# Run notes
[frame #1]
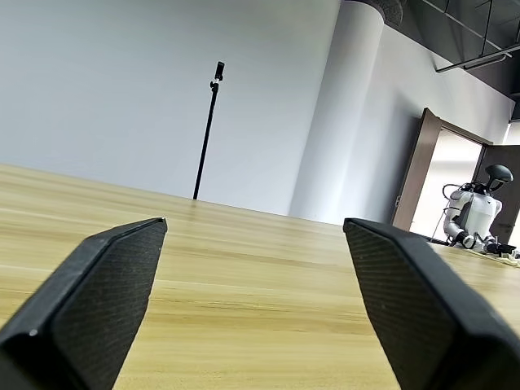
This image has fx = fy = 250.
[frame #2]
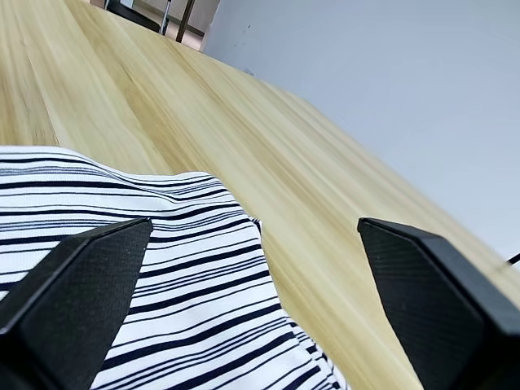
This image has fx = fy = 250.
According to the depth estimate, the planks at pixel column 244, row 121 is 47.1 centimetres from the camera.
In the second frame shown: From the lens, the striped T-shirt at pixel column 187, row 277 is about 16.4 centimetres away.
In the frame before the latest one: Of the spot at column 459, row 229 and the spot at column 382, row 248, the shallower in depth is the spot at column 382, row 248.
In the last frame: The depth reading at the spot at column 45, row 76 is 26.3 centimetres.
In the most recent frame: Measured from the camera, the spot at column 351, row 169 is 58.9 centimetres away.
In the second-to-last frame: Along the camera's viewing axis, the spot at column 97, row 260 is 6.2 centimetres out.
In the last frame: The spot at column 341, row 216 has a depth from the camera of 35.9 centimetres.
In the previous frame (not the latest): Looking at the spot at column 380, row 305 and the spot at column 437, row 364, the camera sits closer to the spot at column 437, row 364.
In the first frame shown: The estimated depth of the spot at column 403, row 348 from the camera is 6.4 centimetres.
